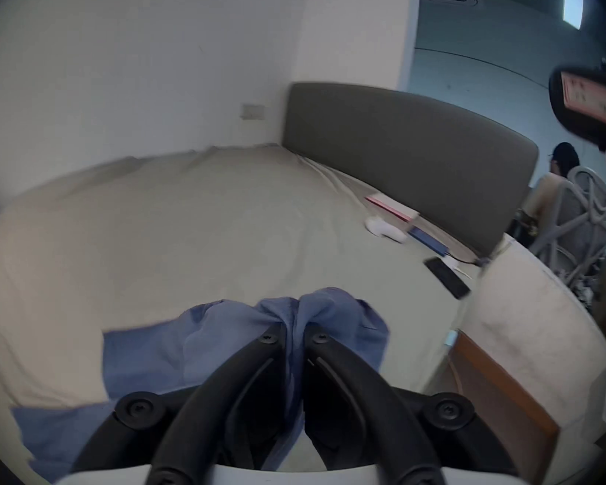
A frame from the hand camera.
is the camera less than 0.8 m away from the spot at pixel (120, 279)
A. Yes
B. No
A.
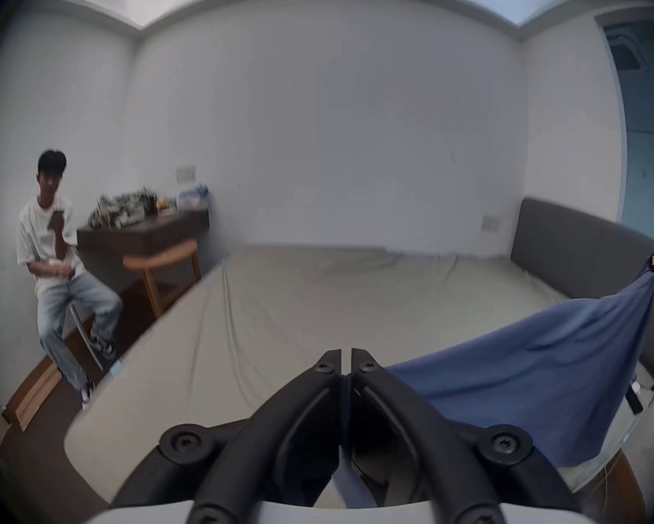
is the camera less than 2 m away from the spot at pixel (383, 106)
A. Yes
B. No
A.
